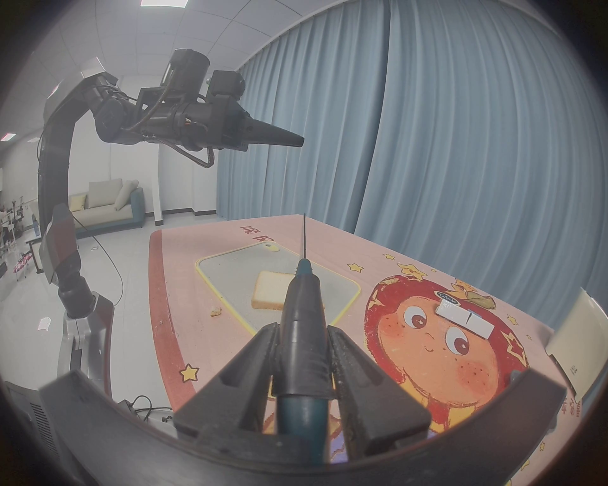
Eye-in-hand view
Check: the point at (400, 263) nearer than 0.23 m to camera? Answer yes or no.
no
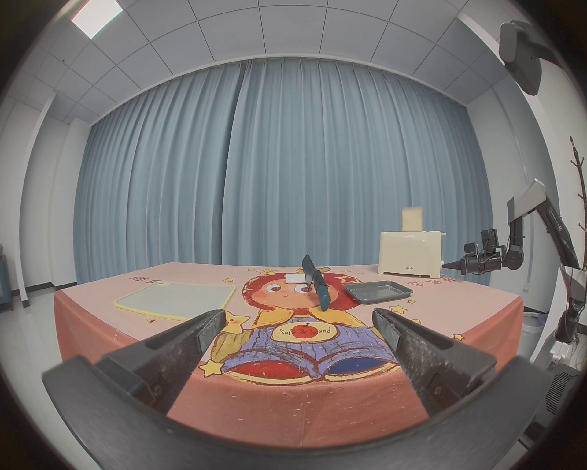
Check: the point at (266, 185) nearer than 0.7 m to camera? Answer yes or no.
no
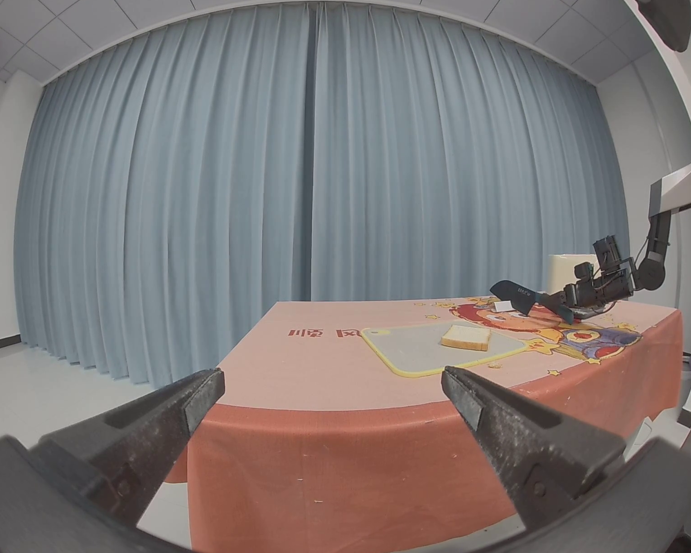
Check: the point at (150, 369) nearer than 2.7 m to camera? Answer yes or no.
yes
